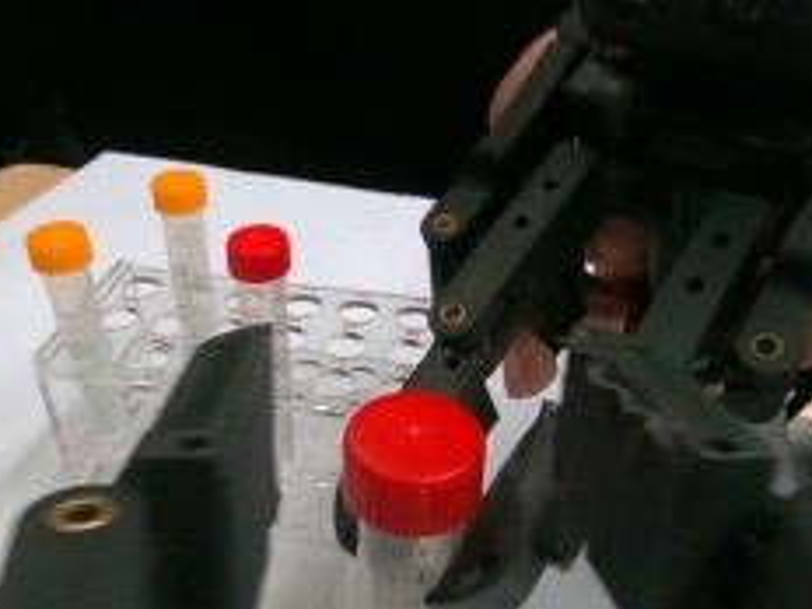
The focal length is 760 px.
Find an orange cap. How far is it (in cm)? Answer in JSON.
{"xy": [57, 246], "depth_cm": 26.0}
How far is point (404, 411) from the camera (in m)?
0.117
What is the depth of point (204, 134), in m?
1.302
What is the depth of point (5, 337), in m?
0.421
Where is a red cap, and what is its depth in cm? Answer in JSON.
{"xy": [414, 435], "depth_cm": 11.3}
